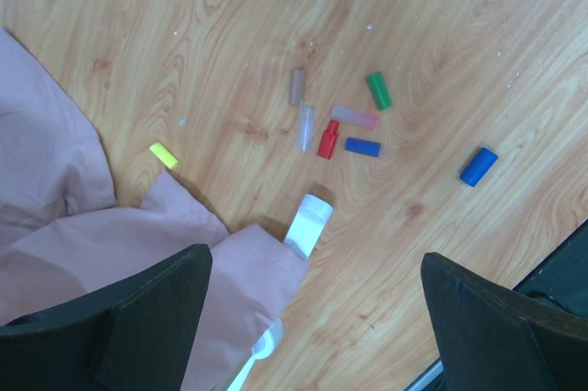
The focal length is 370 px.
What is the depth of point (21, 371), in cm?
5.6
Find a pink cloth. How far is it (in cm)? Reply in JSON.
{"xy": [44, 246], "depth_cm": 39.3}
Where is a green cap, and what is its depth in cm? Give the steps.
Location: (375, 80)
Opposite edges: (372, 73), (386, 108)
Apparent size = sqrt((386 - 372)^2 + (108 - 73)^2) = 38 px
Real size: about 3.0 cm
Distance = focal length * real size / apparent size = 370 * 3.0 / 38 = 29.2 cm
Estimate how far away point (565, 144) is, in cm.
28.6
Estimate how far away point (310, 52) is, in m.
0.317
